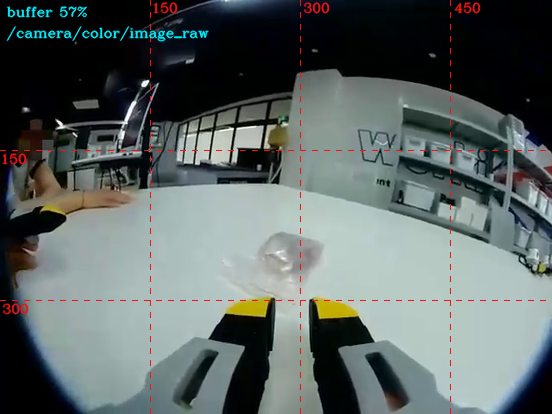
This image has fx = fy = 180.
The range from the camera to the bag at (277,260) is twenty-two centimetres.
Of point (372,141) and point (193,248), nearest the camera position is point (193,248).
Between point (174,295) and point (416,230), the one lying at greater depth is point (416,230).
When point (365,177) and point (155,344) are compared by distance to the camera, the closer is point (155,344).
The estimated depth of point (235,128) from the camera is four hundred forty-four centimetres.
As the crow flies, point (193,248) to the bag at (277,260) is eleven centimetres.
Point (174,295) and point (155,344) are six centimetres apart.
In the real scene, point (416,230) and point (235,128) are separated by four hundred ninety-five centimetres, point to point.
